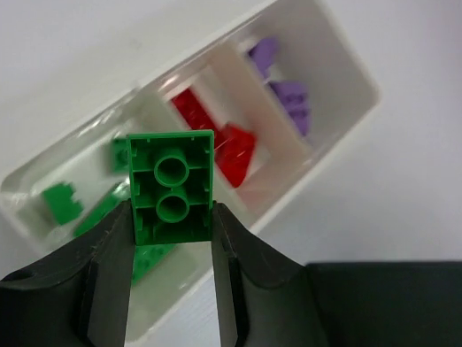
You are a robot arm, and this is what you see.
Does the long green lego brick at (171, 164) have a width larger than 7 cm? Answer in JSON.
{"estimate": false}

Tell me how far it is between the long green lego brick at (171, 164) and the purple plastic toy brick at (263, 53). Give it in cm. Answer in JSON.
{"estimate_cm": 25.7}

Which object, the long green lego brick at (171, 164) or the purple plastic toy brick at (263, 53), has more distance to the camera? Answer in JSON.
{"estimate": "purple plastic toy brick"}

